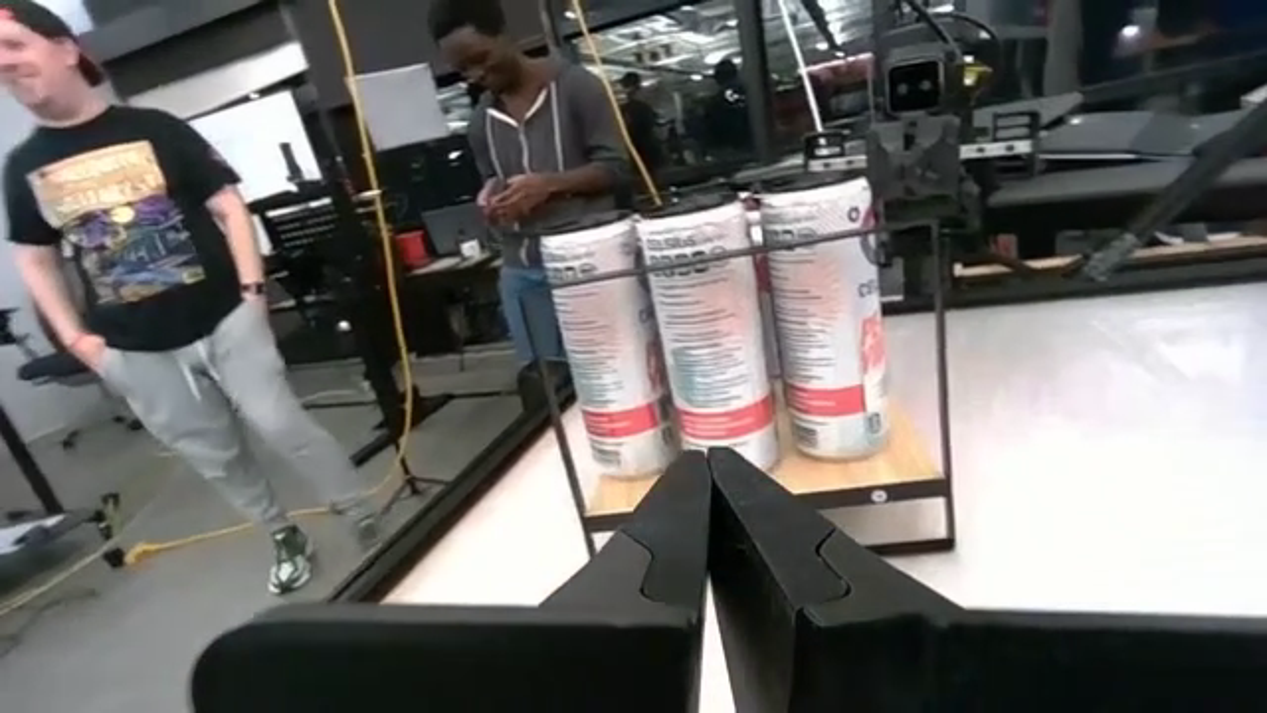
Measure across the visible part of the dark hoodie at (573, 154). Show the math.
Real size ≈ 40.8 cm
Opposite edges: (495, 178), (620, 141)
Size in the image = √((620 − 495)² + (178 − 141)²) = 130 px
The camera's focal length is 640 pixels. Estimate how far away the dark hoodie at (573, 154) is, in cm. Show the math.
Depth = focal length × real size ÷ size in the image = 640 × 40.8 ÷ 130 = 200.9 cm
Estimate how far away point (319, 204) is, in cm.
232.3
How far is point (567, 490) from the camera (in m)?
0.49
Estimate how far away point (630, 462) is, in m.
0.39
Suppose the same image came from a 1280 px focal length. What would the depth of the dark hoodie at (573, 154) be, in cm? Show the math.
Depth = focal length × real size ÷ size in the image = 1280 × 40.8 ÷ 130 = 401.7 cm
